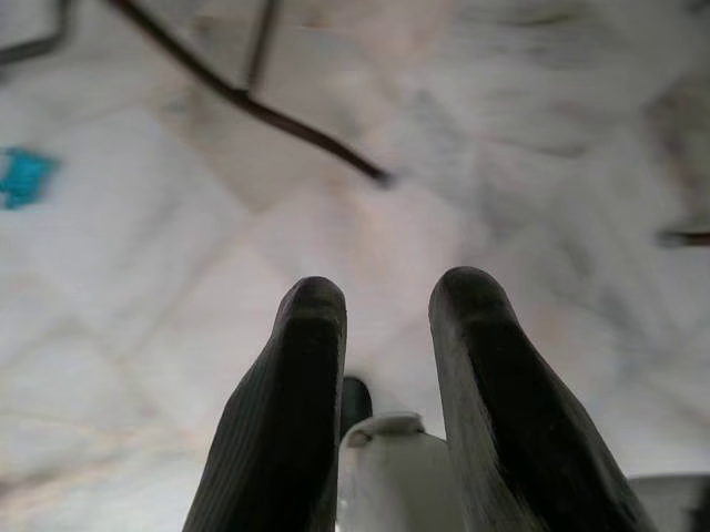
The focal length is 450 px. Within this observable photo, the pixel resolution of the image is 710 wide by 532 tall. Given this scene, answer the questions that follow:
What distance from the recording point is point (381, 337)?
67.0 centimetres

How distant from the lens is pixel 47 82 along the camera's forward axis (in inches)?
29.96

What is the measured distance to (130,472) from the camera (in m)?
0.636

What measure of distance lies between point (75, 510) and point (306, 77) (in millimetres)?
744

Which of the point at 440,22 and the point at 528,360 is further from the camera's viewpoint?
the point at 440,22

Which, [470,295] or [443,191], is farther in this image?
[443,191]

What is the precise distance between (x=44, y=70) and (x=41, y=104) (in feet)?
0.203

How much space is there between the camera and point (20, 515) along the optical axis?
627 millimetres

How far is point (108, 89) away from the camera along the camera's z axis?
76.1 cm

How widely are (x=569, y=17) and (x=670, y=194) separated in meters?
0.383

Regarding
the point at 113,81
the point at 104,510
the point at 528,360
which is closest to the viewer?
the point at 528,360

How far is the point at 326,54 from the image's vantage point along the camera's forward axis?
794mm

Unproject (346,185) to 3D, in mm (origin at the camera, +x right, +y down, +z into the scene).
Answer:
(-20, -124, 714)

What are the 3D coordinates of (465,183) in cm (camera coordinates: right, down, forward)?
(18.1, -13.9, 77.9)

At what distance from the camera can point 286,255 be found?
0.680 metres

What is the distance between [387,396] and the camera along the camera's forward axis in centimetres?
66.2

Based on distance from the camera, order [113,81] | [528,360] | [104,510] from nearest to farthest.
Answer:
[528,360], [104,510], [113,81]

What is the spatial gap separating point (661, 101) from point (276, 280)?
781 millimetres

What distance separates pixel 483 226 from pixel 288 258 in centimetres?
33.0

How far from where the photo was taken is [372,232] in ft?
2.287

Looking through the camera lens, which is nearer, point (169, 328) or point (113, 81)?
point (169, 328)

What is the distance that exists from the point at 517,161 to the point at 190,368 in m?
0.643

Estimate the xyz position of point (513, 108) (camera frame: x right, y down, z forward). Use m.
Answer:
(0.279, -0.286, 0.828)
